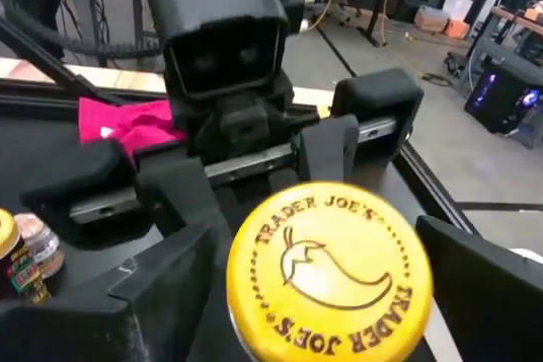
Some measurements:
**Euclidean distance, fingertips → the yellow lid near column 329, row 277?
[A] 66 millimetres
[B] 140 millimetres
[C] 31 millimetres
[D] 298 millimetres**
[C]

